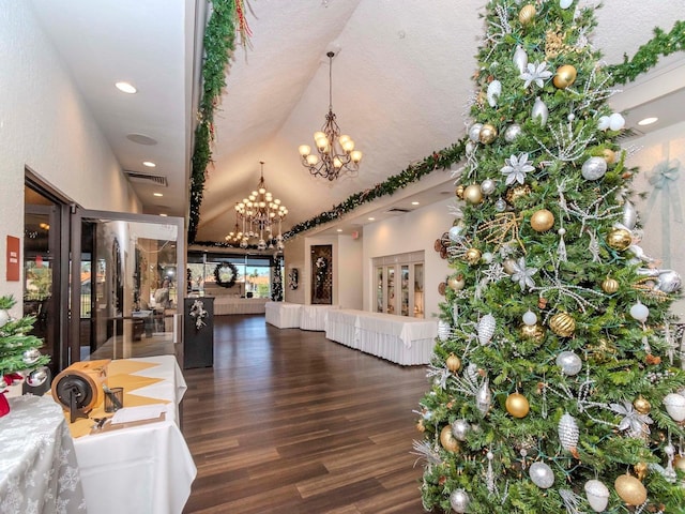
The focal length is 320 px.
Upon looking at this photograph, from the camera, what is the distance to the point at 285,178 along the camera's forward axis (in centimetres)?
919

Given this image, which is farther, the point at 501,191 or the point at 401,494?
the point at 401,494

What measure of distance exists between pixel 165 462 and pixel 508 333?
5.27 feet

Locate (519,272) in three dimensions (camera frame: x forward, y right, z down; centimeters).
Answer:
(144, 78, 7)

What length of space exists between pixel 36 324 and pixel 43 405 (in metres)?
2.49

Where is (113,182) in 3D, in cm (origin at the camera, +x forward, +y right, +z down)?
(436, -306, -100)

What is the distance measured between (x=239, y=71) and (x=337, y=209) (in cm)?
495

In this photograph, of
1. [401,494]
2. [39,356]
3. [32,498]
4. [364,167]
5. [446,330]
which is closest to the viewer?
[32,498]

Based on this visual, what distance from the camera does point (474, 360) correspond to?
1.55 meters

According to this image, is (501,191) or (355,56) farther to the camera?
(355,56)

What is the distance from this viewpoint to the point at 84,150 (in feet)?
9.88

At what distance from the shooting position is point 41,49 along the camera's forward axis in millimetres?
2062

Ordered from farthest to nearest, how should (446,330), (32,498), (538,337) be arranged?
(446,330)
(538,337)
(32,498)

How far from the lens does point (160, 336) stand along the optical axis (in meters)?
3.54

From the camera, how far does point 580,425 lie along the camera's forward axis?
4.27 feet

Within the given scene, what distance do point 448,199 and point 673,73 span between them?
3.68 m

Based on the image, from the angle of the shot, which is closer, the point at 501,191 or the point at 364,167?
the point at 501,191

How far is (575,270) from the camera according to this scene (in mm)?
1334

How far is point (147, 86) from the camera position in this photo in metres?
2.70

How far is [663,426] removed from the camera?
1.23 meters

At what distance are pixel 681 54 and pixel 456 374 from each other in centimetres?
330

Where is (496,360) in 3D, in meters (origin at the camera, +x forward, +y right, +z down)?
(1.46, 0.69, 0.46)

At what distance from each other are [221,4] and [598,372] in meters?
3.07
